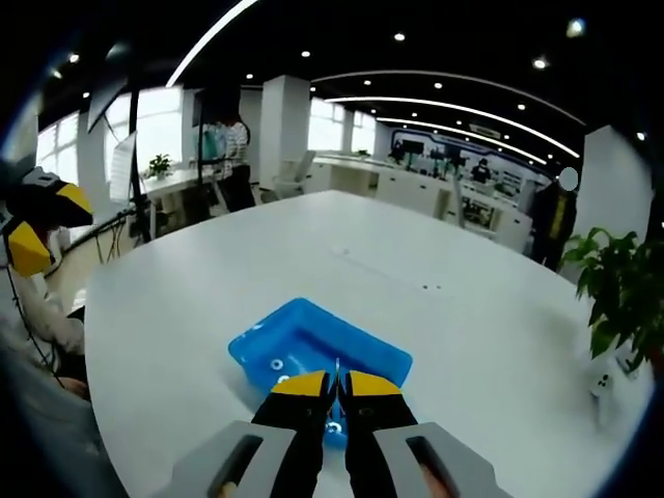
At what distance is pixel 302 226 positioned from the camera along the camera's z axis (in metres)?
0.652

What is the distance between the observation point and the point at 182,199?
213.7cm

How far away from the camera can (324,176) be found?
301.4 centimetres

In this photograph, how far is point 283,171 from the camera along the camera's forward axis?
3653mm

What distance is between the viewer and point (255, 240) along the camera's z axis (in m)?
0.548

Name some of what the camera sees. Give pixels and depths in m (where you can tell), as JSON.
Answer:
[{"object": "container", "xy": [311, 349], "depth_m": 0.276}, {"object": "potted plant", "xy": [611, 280]}, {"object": "small washer", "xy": [274, 365], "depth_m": 0.245}]

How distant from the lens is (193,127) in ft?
4.360

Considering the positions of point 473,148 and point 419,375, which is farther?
point 473,148

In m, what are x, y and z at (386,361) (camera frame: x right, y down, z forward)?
(0.060, 0.112, 0.234)

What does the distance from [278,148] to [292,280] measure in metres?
3.883

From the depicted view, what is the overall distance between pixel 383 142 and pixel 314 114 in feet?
6.649

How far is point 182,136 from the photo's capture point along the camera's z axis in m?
2.870

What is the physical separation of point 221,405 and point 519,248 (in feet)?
8.652

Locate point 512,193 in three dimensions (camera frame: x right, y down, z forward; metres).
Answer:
(3.734, -1.518, 3.321)

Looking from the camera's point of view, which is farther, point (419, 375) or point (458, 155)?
point (458, 155)

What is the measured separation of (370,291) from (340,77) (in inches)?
186.27

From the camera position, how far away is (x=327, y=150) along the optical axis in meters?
5.260

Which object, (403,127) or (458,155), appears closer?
(458,155)
